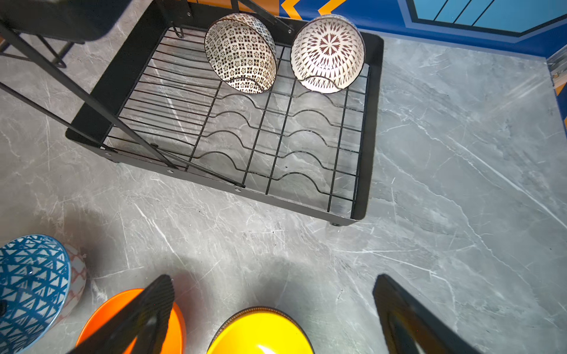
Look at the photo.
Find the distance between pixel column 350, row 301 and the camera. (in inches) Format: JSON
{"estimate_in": 10.5}
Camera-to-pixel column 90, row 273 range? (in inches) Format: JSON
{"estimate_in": 11.0}
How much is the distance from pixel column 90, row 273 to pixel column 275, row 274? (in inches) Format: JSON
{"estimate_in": 10.3}
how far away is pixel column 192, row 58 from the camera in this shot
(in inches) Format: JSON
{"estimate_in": 15.6}
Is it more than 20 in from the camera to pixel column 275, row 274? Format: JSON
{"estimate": false}
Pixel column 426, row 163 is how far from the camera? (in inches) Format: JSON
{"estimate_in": 12.9}
